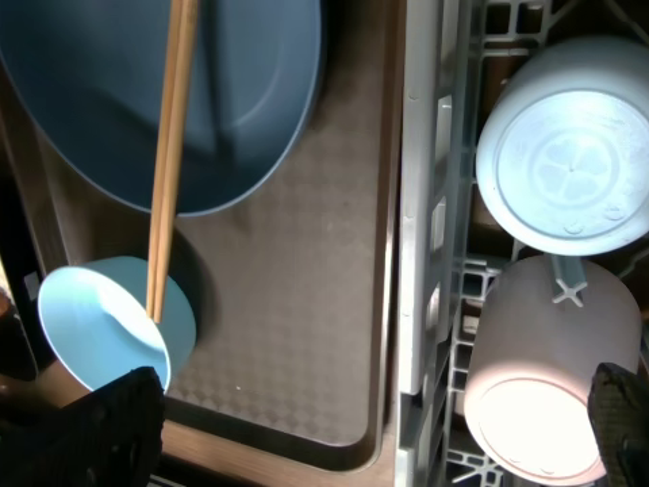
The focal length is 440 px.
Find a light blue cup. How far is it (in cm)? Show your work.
Pixel: (104, 337)
Edges: (41, 323), (195, 323)
Size in pixels = 195 − 41 = 154 px
Real size ≈ 12.0 cm
Distance = focal length × real size ÷ size in pixels = 440 × 12.0 ÷ 154 = 34.3 cm
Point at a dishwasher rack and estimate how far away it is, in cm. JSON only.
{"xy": [468, 31], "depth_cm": 16.7}
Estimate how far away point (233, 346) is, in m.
0.34
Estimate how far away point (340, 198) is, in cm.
26.6
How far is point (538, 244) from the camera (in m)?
0.14
